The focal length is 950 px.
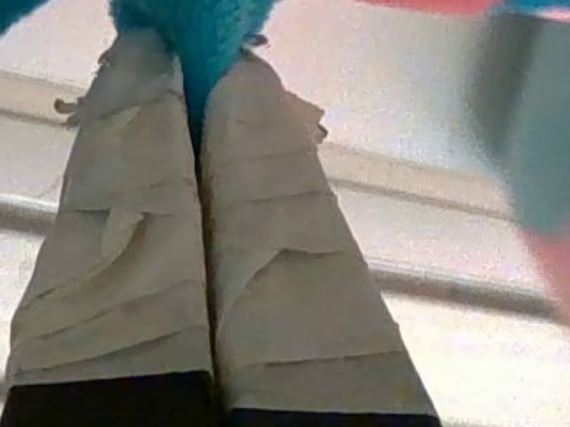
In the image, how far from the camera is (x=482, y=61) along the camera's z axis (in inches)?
11.40

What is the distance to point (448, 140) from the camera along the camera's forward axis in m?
0.30

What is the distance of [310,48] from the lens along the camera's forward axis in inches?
10.43

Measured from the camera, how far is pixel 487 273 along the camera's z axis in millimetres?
324

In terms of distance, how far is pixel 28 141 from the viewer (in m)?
0.24
